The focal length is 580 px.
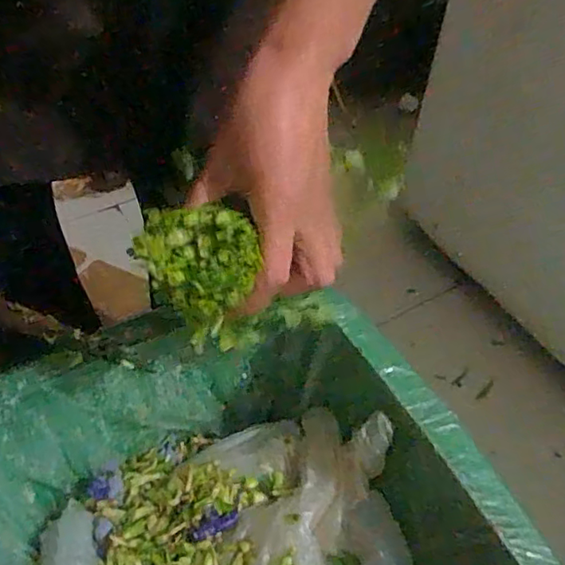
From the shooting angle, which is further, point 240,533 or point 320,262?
point 240,533

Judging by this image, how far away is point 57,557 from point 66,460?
0.096 metres

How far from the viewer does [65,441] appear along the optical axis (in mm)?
536

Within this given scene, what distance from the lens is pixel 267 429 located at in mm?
600

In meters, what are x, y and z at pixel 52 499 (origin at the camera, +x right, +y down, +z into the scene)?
(-0.243, 0.229, 0.575)

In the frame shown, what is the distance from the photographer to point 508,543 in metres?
0.409

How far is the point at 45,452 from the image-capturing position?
0.524m

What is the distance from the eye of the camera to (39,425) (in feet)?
1.632

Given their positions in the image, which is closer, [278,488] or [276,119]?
[276,119]

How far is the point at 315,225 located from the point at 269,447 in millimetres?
303

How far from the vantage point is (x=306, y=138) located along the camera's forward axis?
356mm

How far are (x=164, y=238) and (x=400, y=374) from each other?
0.842 feet

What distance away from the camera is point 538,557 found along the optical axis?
403mm

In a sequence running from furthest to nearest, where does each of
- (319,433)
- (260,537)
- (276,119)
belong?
(319,433), (260,537), (276,119)

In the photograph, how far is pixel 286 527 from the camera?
0.487 m

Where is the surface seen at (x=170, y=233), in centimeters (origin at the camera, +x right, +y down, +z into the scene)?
(-6.5, -2.7, 32.7)

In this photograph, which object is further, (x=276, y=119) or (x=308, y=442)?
(x=308, y=442)

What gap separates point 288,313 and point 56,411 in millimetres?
228

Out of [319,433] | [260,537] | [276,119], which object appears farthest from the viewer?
[319,433]

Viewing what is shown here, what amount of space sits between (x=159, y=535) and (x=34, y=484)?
135 millimetres

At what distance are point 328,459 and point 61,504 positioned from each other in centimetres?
29.8

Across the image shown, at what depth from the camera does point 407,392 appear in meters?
0.482

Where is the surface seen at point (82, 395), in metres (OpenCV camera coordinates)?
(-0.183, 0.103, 0.505)
